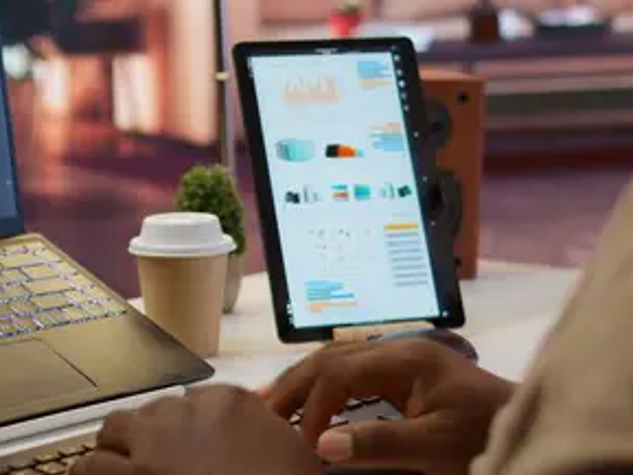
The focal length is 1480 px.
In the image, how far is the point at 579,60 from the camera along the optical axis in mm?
6688

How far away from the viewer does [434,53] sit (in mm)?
6291

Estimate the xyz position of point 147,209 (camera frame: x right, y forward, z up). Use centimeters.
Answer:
(-61, 529, 10)

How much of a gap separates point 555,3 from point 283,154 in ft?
19.8

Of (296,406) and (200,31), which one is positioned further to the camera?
(200,31)

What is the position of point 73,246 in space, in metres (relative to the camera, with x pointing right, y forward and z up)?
(-0.77, 4.65, -0.03)

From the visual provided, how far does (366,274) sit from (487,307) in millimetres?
188

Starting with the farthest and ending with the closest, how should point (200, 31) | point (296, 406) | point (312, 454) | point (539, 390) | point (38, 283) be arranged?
point (200, 31) → point (38, 283) → point (296, 406) → point (312, 454) → point (539, 390)

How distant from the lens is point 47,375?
113 cm

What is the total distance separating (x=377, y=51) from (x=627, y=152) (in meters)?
5.58

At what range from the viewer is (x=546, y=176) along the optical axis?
640cm

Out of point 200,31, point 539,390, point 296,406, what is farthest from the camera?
point 200,31

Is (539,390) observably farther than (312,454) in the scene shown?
No

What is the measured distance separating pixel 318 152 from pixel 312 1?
5.21 metres

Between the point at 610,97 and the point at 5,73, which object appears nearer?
the point at 5,73

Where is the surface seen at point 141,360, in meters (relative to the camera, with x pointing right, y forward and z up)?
(-0.14, 1.20, -0.10)

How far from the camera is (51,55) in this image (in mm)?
6154

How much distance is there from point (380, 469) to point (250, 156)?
1.71 feet

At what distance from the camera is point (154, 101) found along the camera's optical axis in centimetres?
622

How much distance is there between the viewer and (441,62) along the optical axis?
6329 mm

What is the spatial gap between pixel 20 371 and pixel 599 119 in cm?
599

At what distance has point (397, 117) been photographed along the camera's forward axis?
1495mm

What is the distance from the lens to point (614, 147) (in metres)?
6.93
